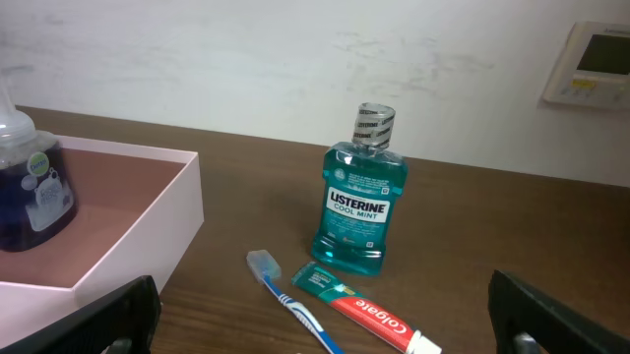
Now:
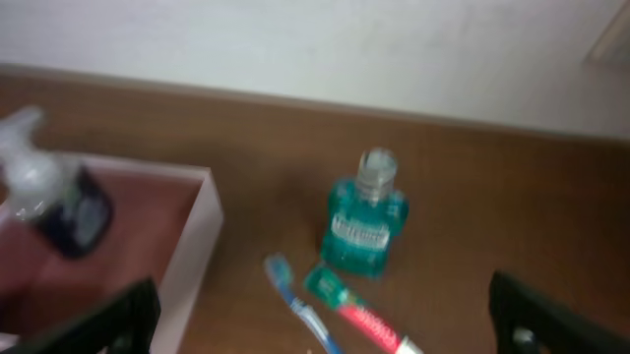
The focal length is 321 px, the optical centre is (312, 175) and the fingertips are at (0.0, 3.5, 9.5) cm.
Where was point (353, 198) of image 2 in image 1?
[351, 150]
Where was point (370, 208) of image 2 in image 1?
[369, 163]
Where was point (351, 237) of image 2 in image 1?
[349, 209]
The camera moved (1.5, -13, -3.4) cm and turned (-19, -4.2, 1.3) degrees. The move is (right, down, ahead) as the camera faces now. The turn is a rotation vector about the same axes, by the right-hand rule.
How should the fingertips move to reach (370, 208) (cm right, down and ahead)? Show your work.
Same point in image 1: (369, 163)
Lens distortion: small
Corrected for the turn = (369, 163) rotated by (19, 4.2, -1.3) degrees = (397, 48)
Disparity in y = 48 - 208 = -160 px
Pixels from centre = 48 - 175 = -127 px
Depth = (focal length * move down - pixels from centre * move ahead) / disparity = (321 * (-13) - (-127) * (-3.4)) / (-160) = (-4173 - 431.8) / (-160) = -4604.8 / (-160) = 28.8 cm
Right of the camera = (x - centre x) * depth / focal length = (370 - 312) * 28.8 / 321 = 5.2 cm
Down from the camera = (y - centre y) * depth / focal length = (208 - 175) * 28.8 / 321 = 3.0 cm
From the fingertips = (right, down, depth) - fingertips = (5.2, 3.0, 28.8) - (0.0, 3.5, 9.5) = (5.2, -0.5, 19.3) cm
Between the fingers? no
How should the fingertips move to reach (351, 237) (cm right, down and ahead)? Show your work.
Same point in image 1: (349, 209)
Lens distortion: small
Corrected for the turn = (349, 209) rotated by (19, 4.2, -1.3) degrees = (374, 100)
Disparity in y = 100 - 237 = -137 px
Pixels from centre = 100 - 175 = -75 px
Depth = (focal length * move down - pixels from centre * move ahead) / disparity = (321 * (-13) - (-75) * (-3.4)) / (-137) = (-4173 - 255) / (-137) = -4428 / (-137) = 32.3 cm
Right of the camera = (x - centre x) * depth / focal length = (351 - 312) * 32.3 / 321 = 3.9 cm
Down from the camera = (y - centre y) * depth / focal length = (237 - 175) * 32.3 / 321 = 6.2 cm
From the fingertips = (right, down, depth) - fingertips = (3.9, 6.2, 32.3) - (0.0, 3.5, 9.5) = (3.9, 2.7, 22.8) cm
Between the fingers? no
